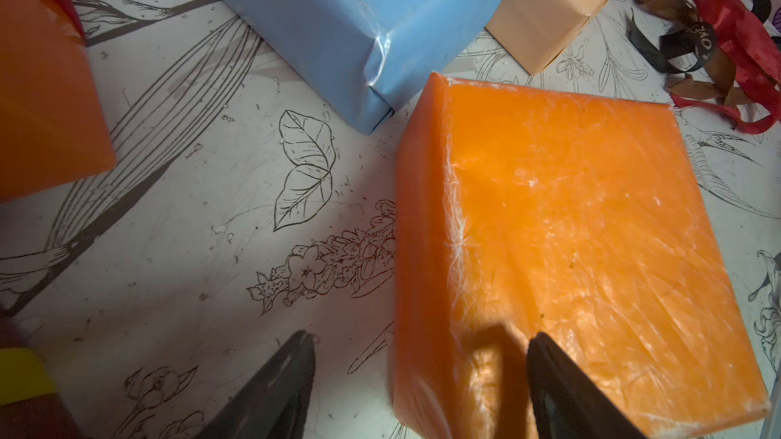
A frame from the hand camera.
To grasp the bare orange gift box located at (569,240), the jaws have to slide right.
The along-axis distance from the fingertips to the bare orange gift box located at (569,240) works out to 3.2 centimetres.
